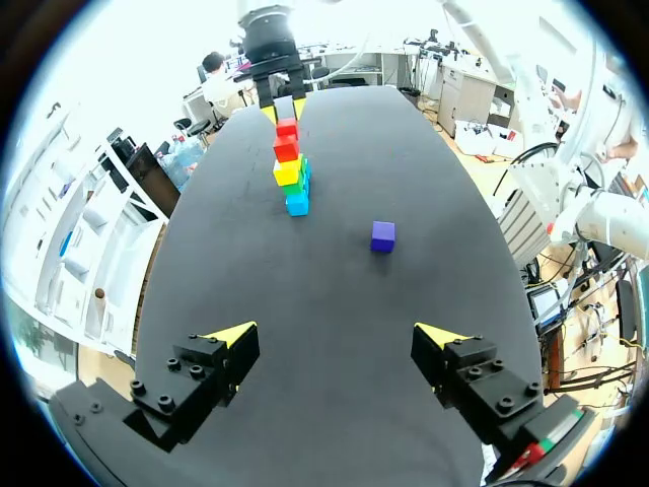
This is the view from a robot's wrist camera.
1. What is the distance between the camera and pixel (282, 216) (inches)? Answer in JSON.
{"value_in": 13.8}
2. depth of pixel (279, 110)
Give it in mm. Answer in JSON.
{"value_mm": 627}
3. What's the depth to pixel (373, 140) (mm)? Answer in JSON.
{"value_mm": 448}
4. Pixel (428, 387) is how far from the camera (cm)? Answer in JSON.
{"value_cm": 19.6}
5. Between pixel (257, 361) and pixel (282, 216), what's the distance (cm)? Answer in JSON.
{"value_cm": 23.1}
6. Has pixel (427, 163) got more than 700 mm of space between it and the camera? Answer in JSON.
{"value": false}
